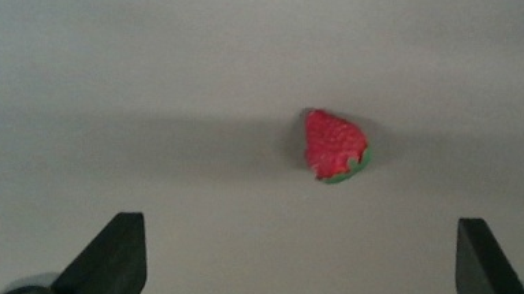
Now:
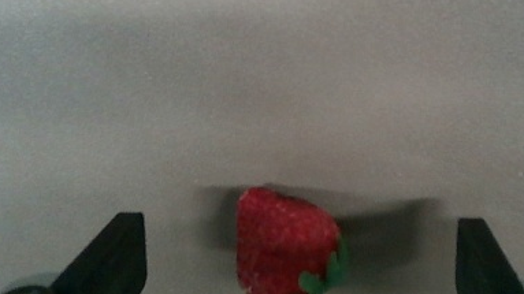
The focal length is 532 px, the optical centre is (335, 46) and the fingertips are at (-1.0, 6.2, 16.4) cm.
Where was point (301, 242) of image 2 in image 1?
[346, 143]
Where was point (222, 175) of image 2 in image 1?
[285, 99]
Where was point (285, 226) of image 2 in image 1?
[336, 132]
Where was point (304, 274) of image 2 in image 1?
[346, 161]
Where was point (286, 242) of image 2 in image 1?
[336, 141]
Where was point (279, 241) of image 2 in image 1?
[332, 140]
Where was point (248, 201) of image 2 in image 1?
[309, 117]
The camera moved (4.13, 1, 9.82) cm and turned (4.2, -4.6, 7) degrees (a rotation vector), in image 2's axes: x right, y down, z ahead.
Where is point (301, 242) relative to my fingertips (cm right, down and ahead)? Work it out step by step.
Match in image 1: (346, 143)
Lens distortion: small
With the camera's turn undone = (346, 143) rotated by (-4.2, 4.6, -7) degrees = (404, 180)
Disparity in x = 404 - 301 = 103 px
Pixels from centre = 404 - 335 = 69 px
Depth = (focal length × move right - pixels from centre × move ahead) / disparity = (532 × 4.13 - 69 × 9.82) / 103 = (2197.16 - 677.58) / 103 = 1519.58 / 103 = 14.8 cm
Right of the camera = (x - centre x) × depth / focal length = (301 - 335) × 14.8 / 532 = -0.9 cm
Down from the camera = (y - centre y) × depth / focal length = (242 - 46) × 14.8 / 532 = 5.5 cm
From the fingertips = (right, down, depth) - fingertips = (-0.9, 5.5, 14.8) - (-1.0, 6.2, 16.4) = (0.1, -0.7, -1.6) cm
Between the fingers? yes
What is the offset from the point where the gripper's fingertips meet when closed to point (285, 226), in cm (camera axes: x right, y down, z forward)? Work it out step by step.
Match in image 1: (336, 132)
Lens distortion: small
With the camera's turn undone = (336, 132) rotated by (-4.2, 4.6, -7) degrees = (392, 170)
Disparity in x = 392 - 285 = 107 px
Pixels from centre = 392 - 335 = 57 px
Depth = (focal length × move right - pixels from centre × move ahead) / disparity = (532 × 4.13 - 57 × 9.82) / 107 = (2197.16 - 559.74) / 107 = 1637.42 / 107 = 15.3 cm
Right of the camera = (x - centre x) × depth / focal length = (285 - 335) × 15.3 / 532 = -1.4 cm
Down from the camera = (y - centre y) × depth / focal length = (226 - 46) × 15.3 / 532 = 5.2 cm
From the fingertips = (right, down, depth) - fingertips = (-1.4, 5.2, 15.3) - (-1.0, 6.2, 16.4) = (-0.4, -1.0, -1.1) cm
Between the fingers? maybe
